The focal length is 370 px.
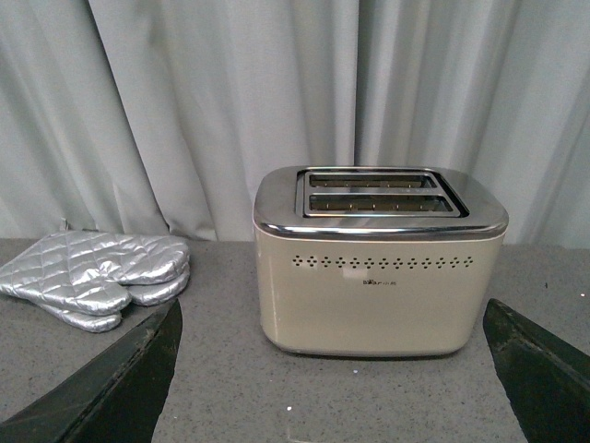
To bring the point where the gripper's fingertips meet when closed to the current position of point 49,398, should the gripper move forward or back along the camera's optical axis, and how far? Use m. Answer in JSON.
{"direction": "back", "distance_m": 0.036}

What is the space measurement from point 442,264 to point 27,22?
0.577m

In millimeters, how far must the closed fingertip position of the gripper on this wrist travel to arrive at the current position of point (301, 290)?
268

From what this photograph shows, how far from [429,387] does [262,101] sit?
0.408 metres

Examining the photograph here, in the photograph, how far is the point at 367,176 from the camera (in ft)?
1.432

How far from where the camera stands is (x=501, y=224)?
0.335m

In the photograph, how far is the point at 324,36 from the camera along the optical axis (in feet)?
1.591

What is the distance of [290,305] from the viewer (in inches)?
14.92

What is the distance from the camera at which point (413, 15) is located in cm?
49.2

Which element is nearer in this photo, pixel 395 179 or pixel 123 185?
pixel 395 179

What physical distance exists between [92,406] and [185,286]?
19.44 inches

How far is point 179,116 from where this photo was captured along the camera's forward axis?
54.7 centimetres

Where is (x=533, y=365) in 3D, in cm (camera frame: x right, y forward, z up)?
(5.3, 8.1, -3.1)

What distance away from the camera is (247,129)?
52.4 centimetres

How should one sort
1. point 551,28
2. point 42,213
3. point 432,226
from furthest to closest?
point 42,213 → point 551,28 → point 432,226

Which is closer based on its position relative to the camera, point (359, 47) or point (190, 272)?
point (359, 47)

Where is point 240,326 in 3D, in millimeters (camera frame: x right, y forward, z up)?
(-71, 470, -128)

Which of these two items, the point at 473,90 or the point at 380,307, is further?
the point at 473,90

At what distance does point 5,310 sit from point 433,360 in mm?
563

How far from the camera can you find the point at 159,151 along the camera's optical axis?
0.536m

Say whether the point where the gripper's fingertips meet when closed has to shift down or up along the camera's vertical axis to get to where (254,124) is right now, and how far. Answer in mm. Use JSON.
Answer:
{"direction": "up", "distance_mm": 166}

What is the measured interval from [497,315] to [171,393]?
380mm

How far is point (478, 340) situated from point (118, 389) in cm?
47.1

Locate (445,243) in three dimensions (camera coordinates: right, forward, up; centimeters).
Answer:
(13.5, 32.9, -1.6)

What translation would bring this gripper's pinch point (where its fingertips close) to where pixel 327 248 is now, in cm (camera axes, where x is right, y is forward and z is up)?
(2.1, 23.4, 0.2)

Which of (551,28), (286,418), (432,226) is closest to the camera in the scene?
(432,226)

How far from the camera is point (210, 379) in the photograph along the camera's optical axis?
402 mm
